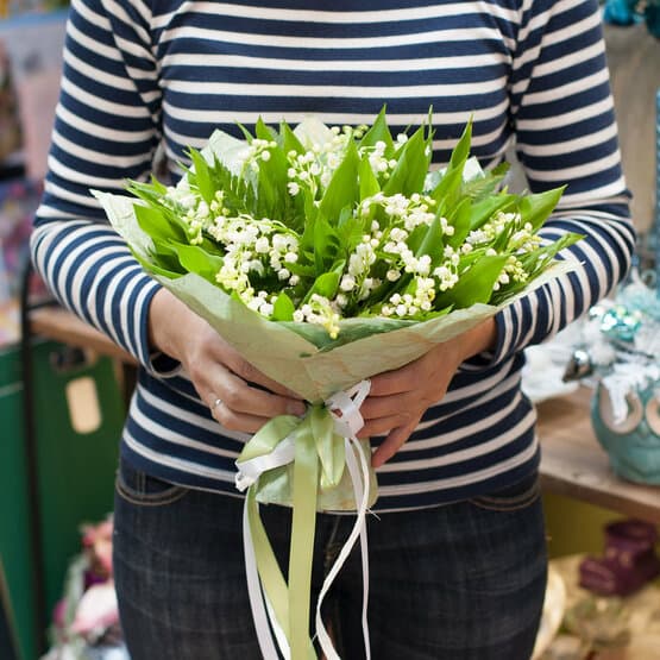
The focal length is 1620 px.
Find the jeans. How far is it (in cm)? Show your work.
Position in the image: (410, 576)
Opposite edges: (114, 569), (542, 583)
Size in pixels = sqrt((542 - 114)^2 + (583 - 569)^2) = 428 px
Real size ≈ 38.0 cm
Distance = focal length * real size / size in pixels = 1620 * 38.0 / 428 = 143.8 cm
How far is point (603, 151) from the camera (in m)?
1.446
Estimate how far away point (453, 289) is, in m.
1.221
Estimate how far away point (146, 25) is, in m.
1.428
